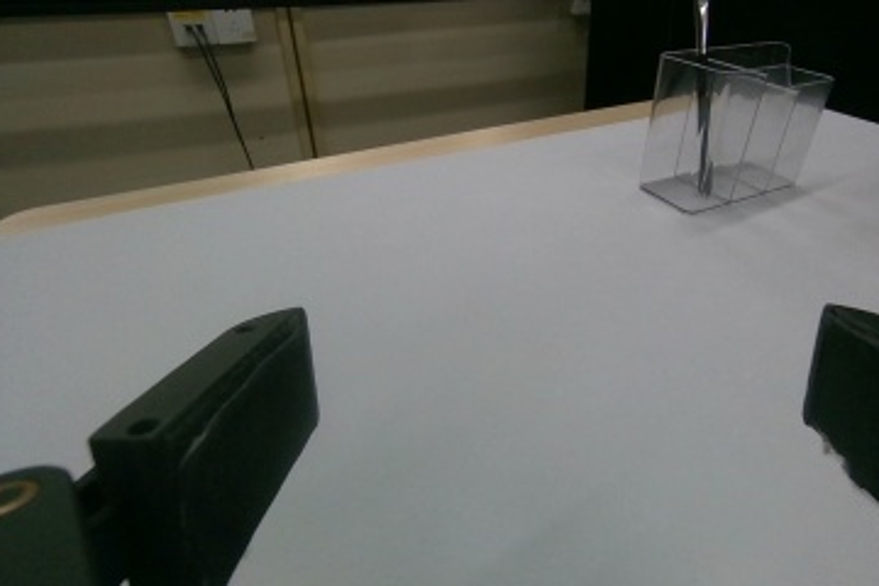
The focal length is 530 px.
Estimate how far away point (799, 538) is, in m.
0.18
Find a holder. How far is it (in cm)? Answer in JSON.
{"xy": [736, 103], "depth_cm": 34.7}
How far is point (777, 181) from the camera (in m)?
0.42
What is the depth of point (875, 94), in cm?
85.0
